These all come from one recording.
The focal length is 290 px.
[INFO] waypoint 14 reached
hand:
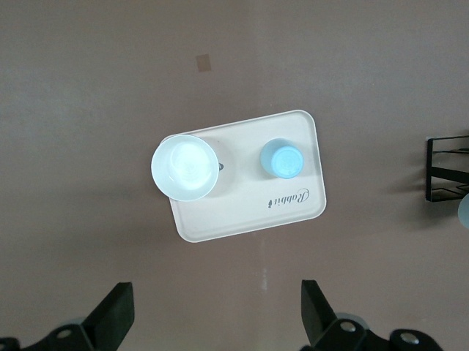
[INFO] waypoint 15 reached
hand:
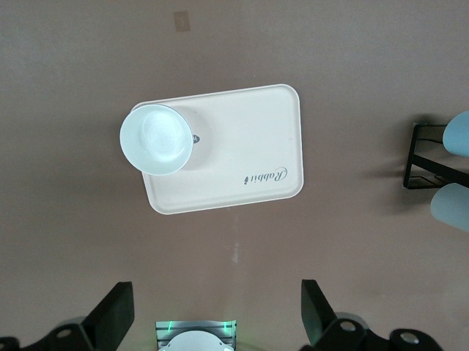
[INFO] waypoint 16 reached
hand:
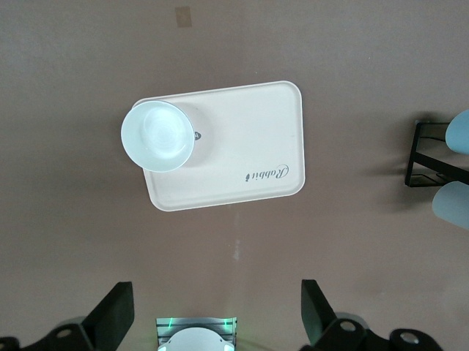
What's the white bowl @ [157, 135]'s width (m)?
0.120 metres.
